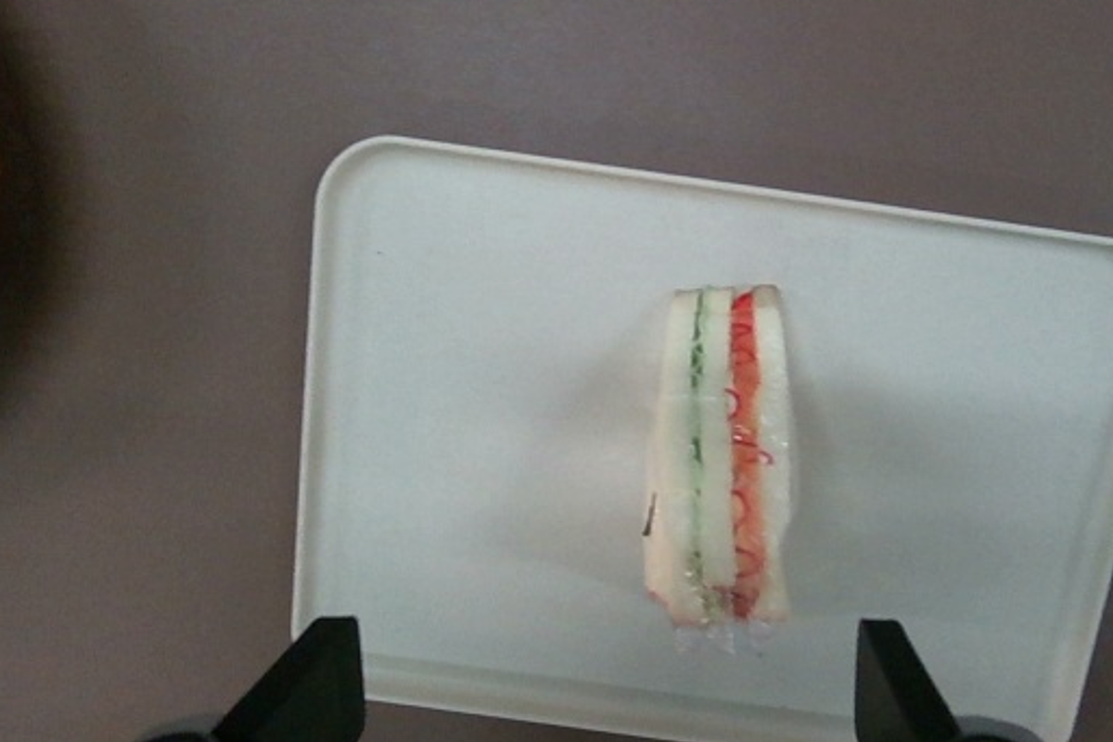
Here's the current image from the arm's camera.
Ignoring how they appear in the image, which is smaller: the sandwich or the tray at (478,393)?
a: the sandwich
b: the tray
=> a
With the tray at (478,393) as the reference, is the sandwich to its left or right in the image?
a: left
b: right
=> b
